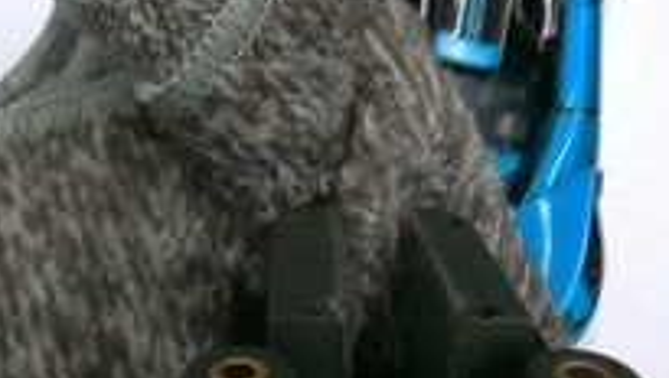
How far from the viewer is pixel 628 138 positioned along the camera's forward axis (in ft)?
0.54

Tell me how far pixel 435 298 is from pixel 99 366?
4.6 cm

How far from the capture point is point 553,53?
0.455 ft

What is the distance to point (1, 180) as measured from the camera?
0.324 ft

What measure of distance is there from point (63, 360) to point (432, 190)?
0.05 metres

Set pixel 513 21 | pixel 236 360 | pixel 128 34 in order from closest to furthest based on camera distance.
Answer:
pixel 236 360 → pixel 128 34 → pixel 513 21

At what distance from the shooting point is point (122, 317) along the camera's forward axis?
9.4 cm

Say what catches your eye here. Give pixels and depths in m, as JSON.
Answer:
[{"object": "fuzzy grey cloth", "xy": [17, 262], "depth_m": 0.095}]

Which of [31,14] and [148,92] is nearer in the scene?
[148,92]

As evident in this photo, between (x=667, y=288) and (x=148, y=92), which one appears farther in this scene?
(x=667, y=288)

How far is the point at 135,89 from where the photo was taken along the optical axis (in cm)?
9.6

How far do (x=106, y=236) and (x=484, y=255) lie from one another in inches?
2.01

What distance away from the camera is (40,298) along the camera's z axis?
0.307ft

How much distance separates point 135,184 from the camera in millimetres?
98

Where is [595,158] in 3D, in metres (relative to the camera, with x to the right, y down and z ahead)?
(0.049, -0.006, 0.136)

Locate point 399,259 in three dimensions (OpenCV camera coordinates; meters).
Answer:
(0.008, 0.009, 0.091)

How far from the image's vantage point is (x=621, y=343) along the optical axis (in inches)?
5.88

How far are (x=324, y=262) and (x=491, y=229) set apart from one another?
0.03m
